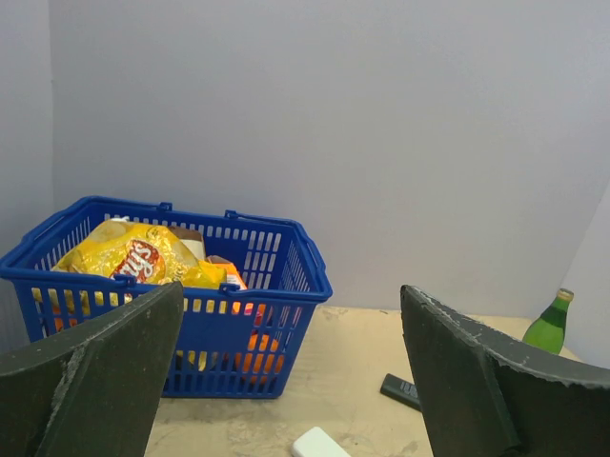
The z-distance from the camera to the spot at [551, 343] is seventy-four centimetres.
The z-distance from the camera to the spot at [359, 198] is seventy-eight centimetres.
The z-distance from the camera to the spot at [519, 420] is seven centimetres.
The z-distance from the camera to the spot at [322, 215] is seventy-eight centimetres.
